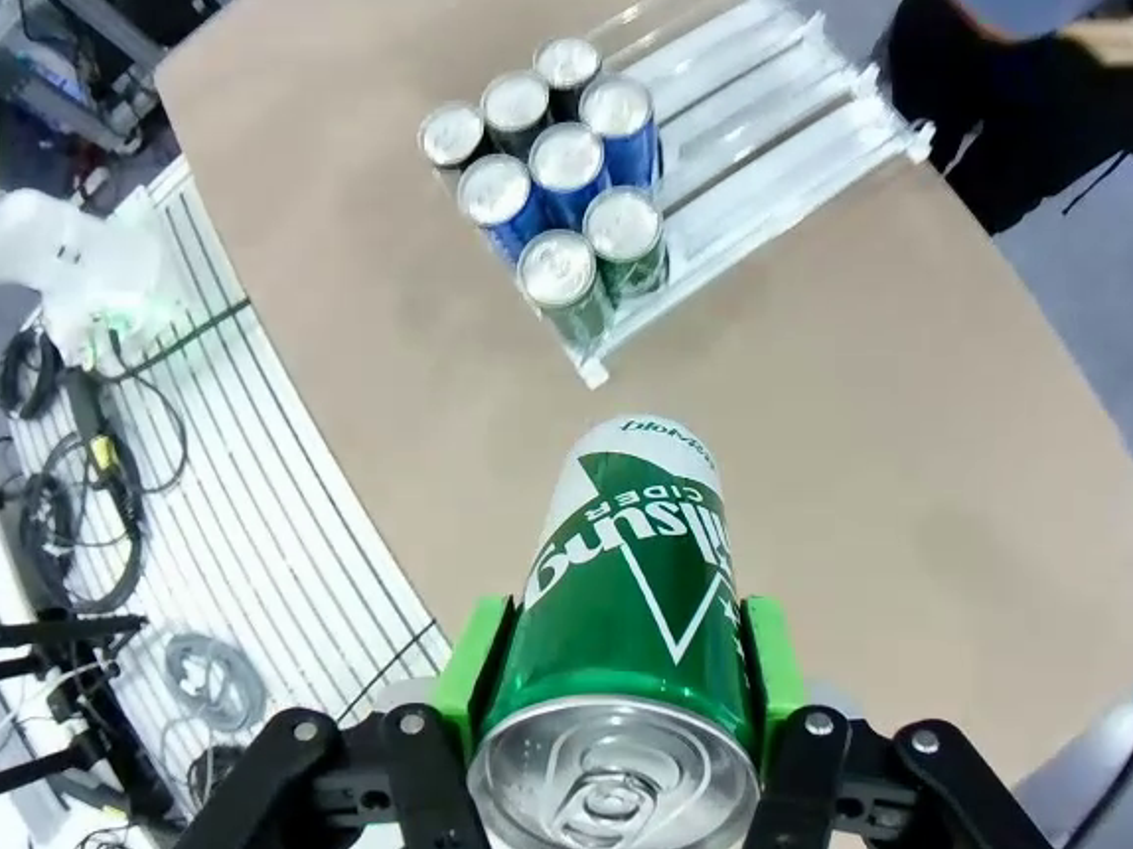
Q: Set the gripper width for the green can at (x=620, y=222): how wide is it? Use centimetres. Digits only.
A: 4.5
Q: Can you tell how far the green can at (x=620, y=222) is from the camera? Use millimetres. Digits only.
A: 450
